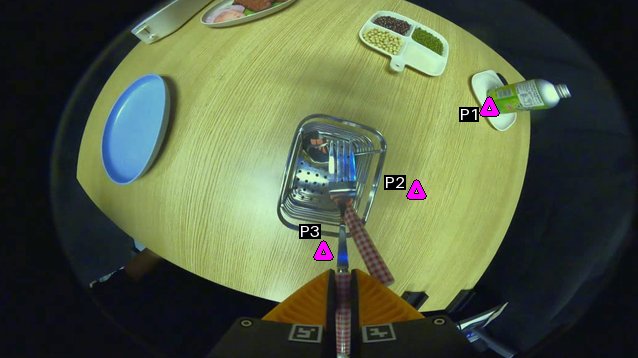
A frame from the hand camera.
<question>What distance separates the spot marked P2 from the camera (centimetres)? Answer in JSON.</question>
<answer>{"estimate_cm": 25.5}</answer>
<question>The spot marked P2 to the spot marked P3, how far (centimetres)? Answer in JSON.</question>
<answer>{"estimate_cm": 16.2}</answer>
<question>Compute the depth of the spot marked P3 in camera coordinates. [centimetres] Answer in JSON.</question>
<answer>{"estimate_cm": 25.5}</answer>
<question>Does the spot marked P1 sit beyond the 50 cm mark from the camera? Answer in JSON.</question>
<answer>{"estimate": false}</answer>
